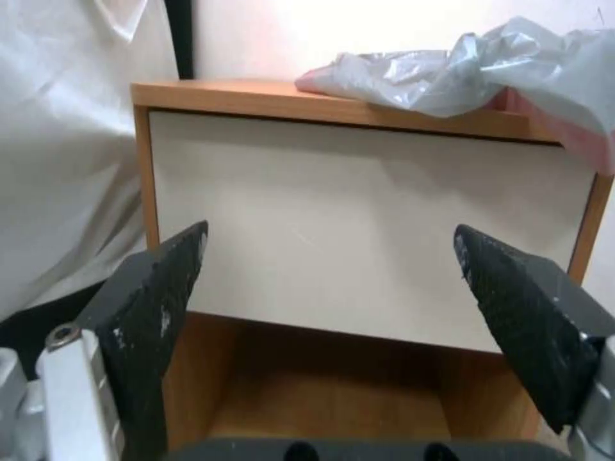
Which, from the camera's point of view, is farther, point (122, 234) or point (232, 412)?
point (232, 412)

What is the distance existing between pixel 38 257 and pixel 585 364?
324 millimetres

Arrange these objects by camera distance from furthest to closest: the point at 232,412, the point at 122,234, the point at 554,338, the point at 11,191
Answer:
the point at 232,412, the point at 122,234, the point at 11,191, the point at 554,338

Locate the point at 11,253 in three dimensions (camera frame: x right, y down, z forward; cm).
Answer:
(-21.2, 1.2, 22.1)

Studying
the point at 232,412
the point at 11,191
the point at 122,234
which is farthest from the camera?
the point at 232,412

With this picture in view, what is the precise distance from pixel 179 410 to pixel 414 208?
315 millimetres

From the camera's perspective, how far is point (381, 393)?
0.544 m

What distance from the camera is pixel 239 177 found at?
261 millimetres

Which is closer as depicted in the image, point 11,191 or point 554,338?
point 554,338

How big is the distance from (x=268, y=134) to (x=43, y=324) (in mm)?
213

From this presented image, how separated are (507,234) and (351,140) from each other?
5.46 inches

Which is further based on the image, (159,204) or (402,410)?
(402,410)

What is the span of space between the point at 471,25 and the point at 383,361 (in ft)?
1.526

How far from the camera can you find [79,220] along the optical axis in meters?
0.279

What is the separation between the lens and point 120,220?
0.322 m

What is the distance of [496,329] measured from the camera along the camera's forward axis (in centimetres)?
10.0

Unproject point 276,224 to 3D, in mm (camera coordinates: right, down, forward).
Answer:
(-27, -4, 270)

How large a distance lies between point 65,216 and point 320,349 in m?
0.467

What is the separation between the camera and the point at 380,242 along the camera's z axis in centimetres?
26.3

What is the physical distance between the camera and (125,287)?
87mm

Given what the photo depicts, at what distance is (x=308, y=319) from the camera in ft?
0.954

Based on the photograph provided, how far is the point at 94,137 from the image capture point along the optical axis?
0.292m

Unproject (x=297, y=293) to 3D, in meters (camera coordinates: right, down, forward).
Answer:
(-0.010, 0.043, 0.285)
